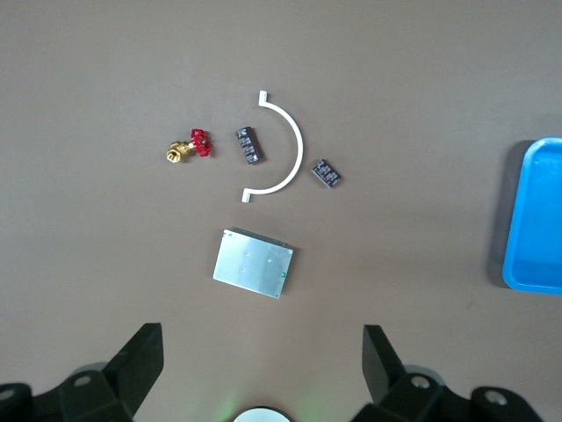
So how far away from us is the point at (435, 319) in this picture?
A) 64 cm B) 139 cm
A
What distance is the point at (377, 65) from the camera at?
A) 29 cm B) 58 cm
B
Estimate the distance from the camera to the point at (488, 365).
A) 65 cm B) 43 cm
A
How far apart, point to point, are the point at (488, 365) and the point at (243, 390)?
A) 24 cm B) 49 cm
B
